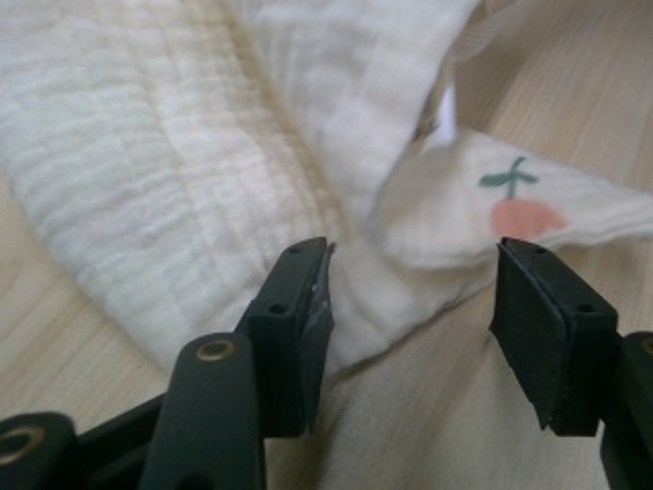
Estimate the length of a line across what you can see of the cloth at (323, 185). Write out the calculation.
Actual size ≈ 13.6 cm
Edge pixels: (11, 185), (615, 185)
Apparent size = 615 − 11 = 604 px
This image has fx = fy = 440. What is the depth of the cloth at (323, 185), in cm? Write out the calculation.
Distance = focal length × actual size / apparent size = 440 × 13.6 / 604 = 9.9 cm
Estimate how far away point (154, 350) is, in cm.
8.7
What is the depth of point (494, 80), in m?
0.161
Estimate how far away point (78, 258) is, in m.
0.090
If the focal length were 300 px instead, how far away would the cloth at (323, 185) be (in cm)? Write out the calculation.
Distance = focal length × actual size / apparent size = 300 × 13.6 / 604 = 6.8 cm
